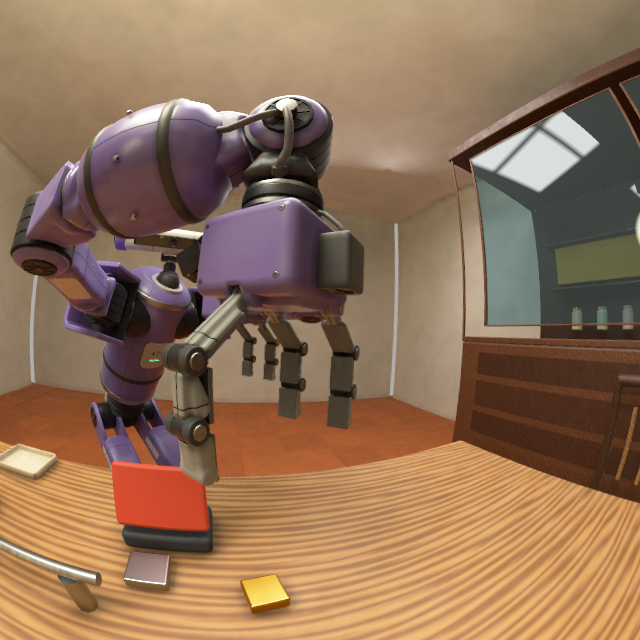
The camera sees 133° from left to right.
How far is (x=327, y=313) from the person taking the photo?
0.209 m

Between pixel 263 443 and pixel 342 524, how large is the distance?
7.303 feet

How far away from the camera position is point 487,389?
129.8cm

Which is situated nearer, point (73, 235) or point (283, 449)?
point (73, 235)

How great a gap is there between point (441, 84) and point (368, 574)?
261.1 centimetres

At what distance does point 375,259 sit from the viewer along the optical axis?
14.533 ft

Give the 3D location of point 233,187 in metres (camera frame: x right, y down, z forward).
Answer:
(-0.077, -0.118, 0.218)

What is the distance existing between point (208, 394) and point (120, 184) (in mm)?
167

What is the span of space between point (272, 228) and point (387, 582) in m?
0.399

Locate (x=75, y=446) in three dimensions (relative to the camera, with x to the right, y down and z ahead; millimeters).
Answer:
(-2019, 1044, 1466)

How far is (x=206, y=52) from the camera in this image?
1.183m

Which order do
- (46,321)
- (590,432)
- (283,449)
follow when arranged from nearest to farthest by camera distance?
1. (590,432)
2. (283,449)
3. (46,321)

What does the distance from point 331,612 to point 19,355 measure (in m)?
4.688

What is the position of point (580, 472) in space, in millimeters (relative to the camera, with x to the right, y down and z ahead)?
(1129, 661, 675)

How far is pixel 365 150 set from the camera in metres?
2.530

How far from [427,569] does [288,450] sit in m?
2.209

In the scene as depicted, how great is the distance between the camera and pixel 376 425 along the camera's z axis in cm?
299.8

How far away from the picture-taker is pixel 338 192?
3.563m

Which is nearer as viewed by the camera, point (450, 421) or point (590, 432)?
point (590, 432)

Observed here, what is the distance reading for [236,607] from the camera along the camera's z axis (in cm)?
17.3

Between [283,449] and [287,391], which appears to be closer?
[287,391]

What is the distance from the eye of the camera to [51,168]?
1.994 metres

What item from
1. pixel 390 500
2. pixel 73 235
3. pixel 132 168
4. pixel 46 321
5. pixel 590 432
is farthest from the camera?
pixel 46 321
